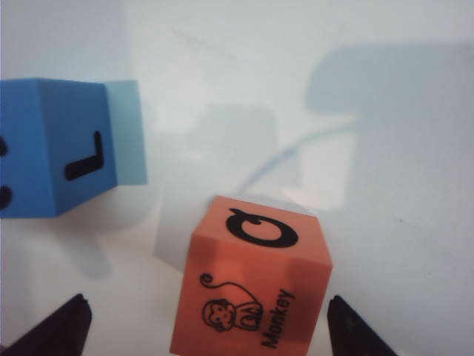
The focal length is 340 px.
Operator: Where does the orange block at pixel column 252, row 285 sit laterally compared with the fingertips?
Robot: right 0.012 m
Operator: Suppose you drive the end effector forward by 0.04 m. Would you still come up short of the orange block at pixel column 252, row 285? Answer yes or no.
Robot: no
